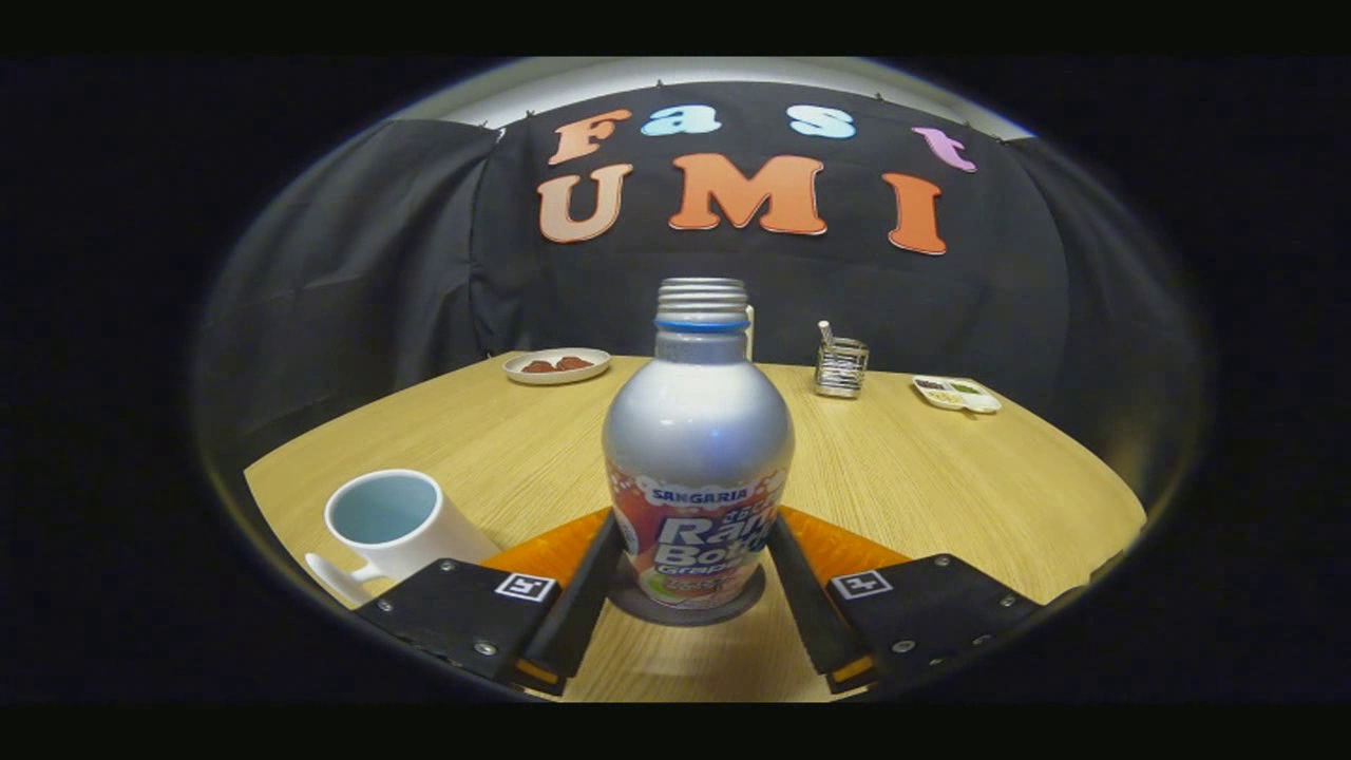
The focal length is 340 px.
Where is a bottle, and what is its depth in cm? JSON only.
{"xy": [697, 436], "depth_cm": 9.8}
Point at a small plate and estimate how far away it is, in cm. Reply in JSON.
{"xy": [536, 378], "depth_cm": 62.8}
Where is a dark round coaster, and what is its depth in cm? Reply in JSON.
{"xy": [630, 600], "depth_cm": 16.2}
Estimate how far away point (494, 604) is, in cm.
5.6
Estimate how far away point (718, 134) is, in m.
0.69
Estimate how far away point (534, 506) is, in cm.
26.6
